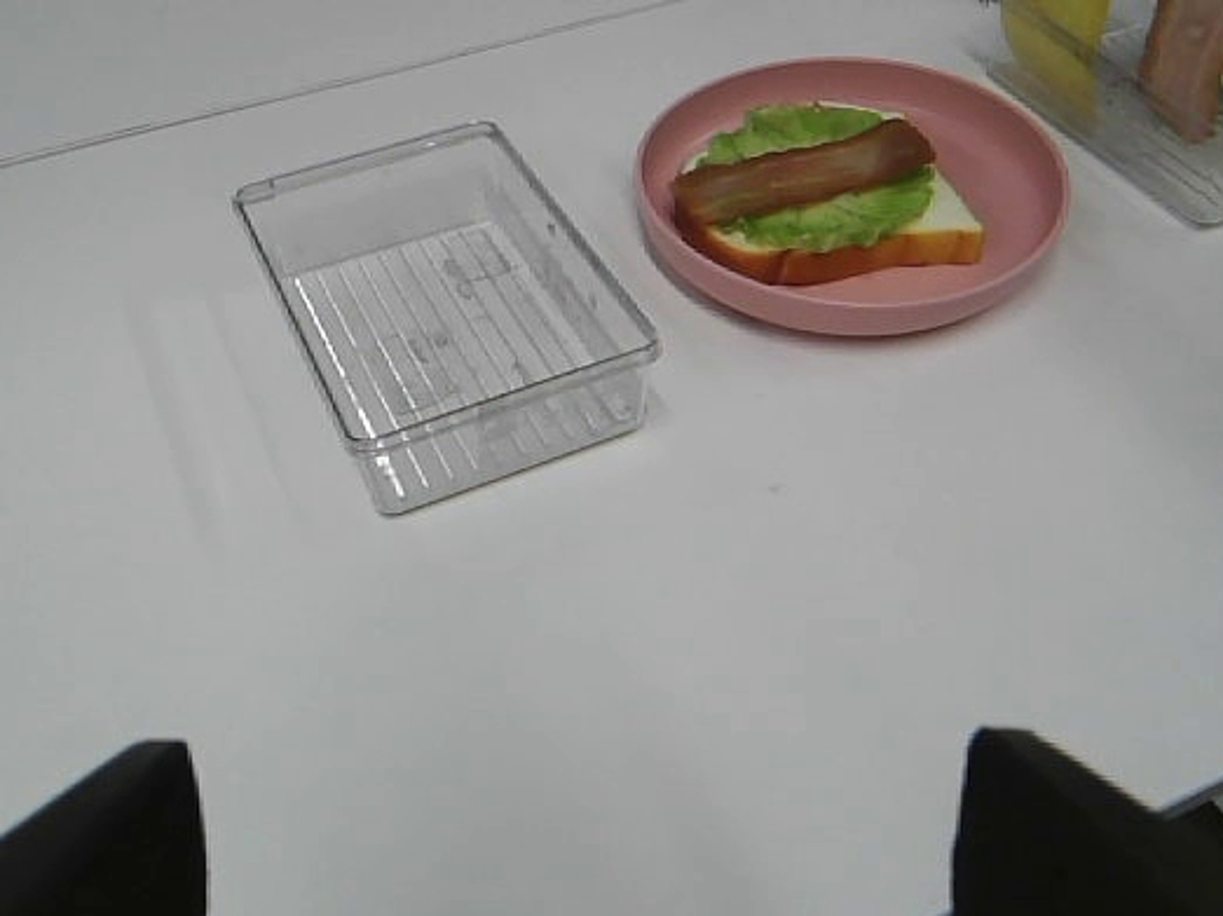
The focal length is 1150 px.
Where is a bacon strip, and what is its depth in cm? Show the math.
Location: (713, 193)
Edges: (679, 203), (927, 142)
Apparent span = √((927 − 679)² + (203 − 142)²) = 255 px
True span ≈ 12.6 cm
Depth = focal length × true span / apparent span = 1150 × 12.6 / 255 = 56.8 cm
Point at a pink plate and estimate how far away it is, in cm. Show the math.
Location: (994, 153)
Edges: (638, 196), (1067, 196)
Apparent span = 1067 − 638 = 429 px
True span ≈ 20.4 cm
Depth = focal length × true span / apparent span = 1150 × 20.4 / 429 = 54.7 cm
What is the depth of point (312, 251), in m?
0.58
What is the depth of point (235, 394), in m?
0.52
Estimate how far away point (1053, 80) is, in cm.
63.8
